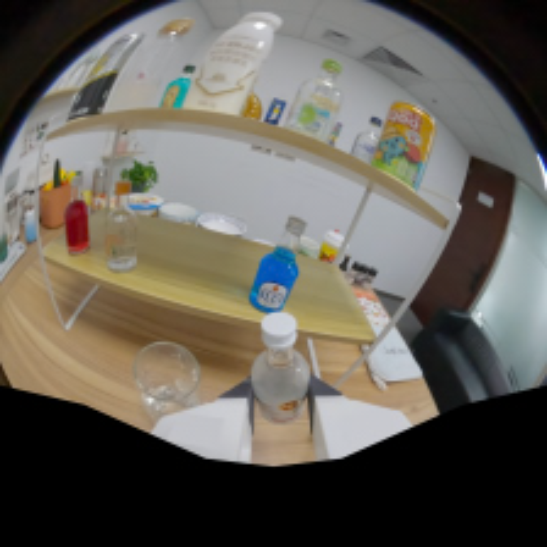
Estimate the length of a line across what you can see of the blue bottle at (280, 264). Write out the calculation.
Real span ≈ 3.3 cm
Edge pixels: (265, 258), (296, 271)
Span in the image = √((296 − 265)² + (271 − 258)²) = 34 px
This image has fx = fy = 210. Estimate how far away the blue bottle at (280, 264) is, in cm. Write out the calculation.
Distance from the camera = focal length × real span / span in the image = 210 × 3.3 / 34 = 20.4 cm
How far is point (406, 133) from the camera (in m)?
0.129
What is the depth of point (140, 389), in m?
0.128
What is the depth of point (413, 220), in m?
2.065
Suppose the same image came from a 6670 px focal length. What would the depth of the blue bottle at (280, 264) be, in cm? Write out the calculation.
Distance from the camera = focal length × real span / span in the image = 6670 × 3.3 / 34 = 647.4 cm
